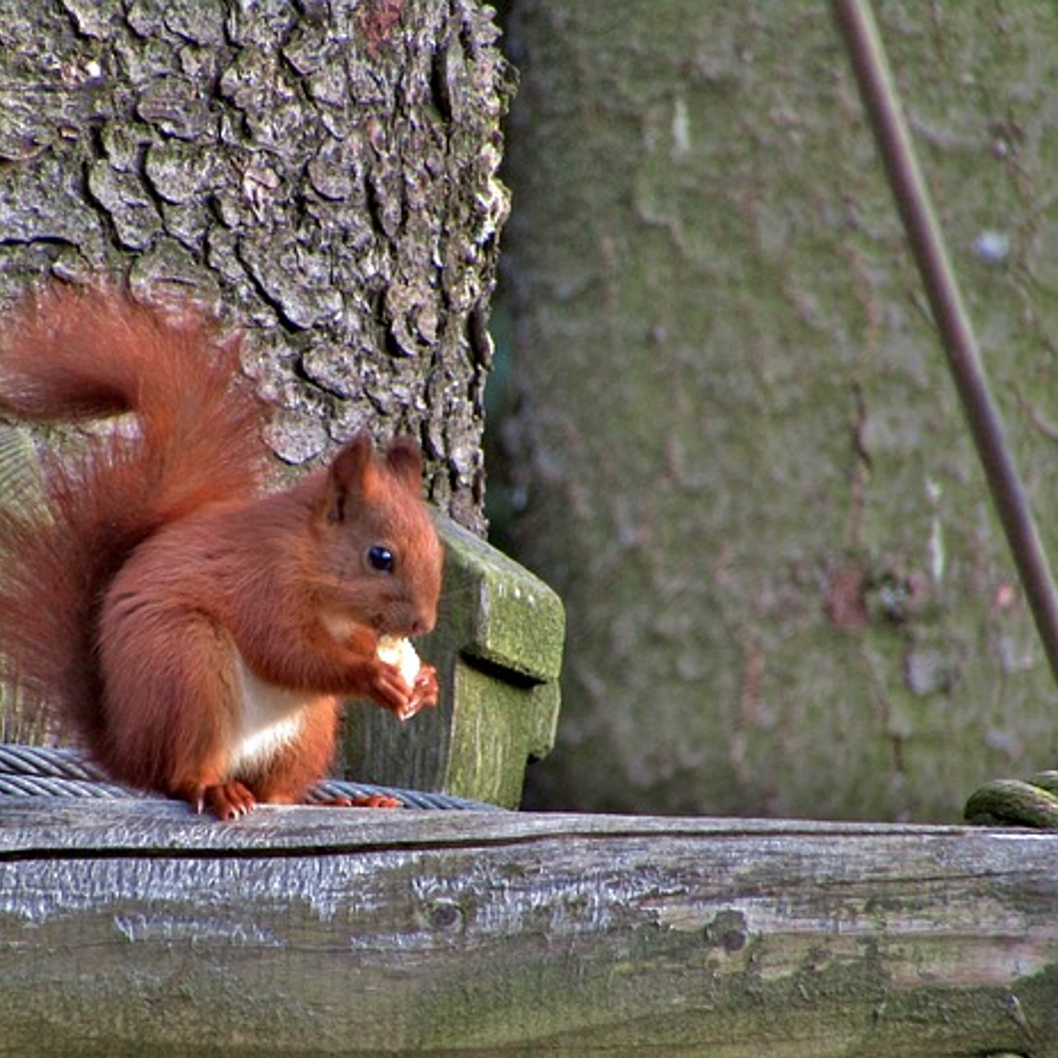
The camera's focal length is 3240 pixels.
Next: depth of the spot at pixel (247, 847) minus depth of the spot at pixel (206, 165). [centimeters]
-35 centimetres
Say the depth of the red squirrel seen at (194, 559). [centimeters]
128 centimetres
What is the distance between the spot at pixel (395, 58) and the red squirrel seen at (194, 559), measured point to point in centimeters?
35 centimetres
